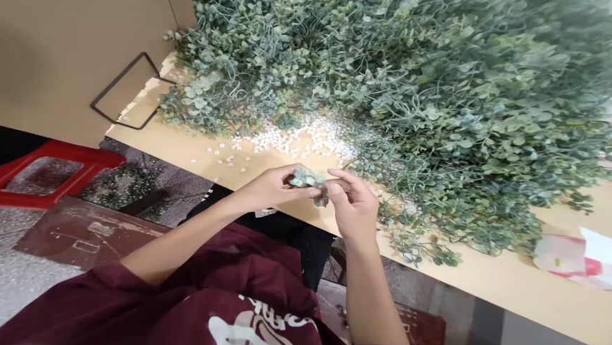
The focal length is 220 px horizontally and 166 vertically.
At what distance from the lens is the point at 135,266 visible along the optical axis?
301mm

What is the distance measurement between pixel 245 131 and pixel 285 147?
9.0cm

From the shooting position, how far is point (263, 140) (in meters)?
0.426

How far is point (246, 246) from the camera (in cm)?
49.4

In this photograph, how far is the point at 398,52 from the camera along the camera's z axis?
0.399 metres

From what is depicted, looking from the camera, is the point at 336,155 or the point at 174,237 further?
the point at 336,155

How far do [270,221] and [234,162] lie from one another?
0.835 ft

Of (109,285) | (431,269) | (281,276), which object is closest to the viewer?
(109,285)

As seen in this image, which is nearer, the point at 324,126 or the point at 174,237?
the point at 174,237

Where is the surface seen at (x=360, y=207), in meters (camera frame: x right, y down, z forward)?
(0.073, 0.061, 0.340)

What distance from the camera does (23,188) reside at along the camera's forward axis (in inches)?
35.30

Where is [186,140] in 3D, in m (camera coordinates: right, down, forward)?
(-0.222, -0.080, 0.386)

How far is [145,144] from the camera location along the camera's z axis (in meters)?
0.365

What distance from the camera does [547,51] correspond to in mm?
294

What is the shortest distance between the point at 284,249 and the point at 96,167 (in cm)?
97.0

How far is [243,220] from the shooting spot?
0.557 metres

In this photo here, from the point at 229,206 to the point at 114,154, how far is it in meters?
1.041

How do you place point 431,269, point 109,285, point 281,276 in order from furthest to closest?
point 431,269
point 281,276
point 109,285

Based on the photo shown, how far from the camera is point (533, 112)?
34.3cm

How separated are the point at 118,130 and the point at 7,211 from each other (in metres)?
1.219

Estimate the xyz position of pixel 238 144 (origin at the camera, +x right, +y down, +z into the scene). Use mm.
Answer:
(-130, -72, 412)

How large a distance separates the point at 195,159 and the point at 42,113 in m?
0.219

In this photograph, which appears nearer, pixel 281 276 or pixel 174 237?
pixel 174 237
